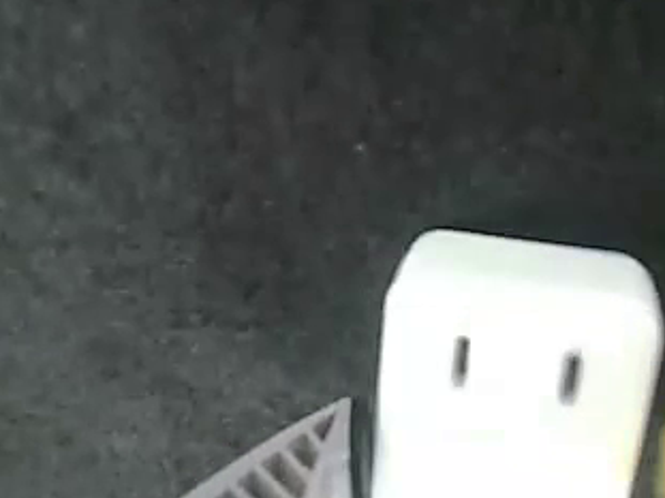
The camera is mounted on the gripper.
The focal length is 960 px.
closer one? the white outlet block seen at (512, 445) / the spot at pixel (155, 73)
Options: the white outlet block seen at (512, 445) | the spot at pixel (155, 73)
the white outlet block seen at (512, 445)
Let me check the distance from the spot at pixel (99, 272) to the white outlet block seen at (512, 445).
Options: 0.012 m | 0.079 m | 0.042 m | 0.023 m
0.079 m
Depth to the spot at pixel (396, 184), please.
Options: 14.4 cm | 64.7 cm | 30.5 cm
14.4 cm
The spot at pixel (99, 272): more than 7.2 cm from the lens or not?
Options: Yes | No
Yes
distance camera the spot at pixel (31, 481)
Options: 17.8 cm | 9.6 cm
17.8 cm
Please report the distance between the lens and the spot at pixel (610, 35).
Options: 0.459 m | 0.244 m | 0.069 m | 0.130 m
0.130 m
